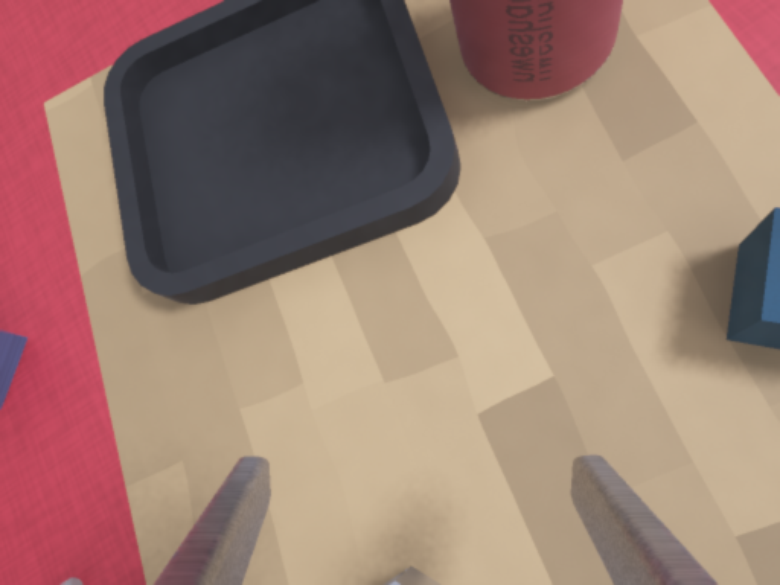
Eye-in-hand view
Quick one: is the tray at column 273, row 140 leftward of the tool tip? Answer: yes
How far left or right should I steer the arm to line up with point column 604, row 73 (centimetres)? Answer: right 6.6
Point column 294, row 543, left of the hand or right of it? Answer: left
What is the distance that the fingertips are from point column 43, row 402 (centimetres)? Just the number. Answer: 17.8
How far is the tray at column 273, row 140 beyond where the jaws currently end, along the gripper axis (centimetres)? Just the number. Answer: 12.9
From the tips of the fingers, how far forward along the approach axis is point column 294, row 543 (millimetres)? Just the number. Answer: 65
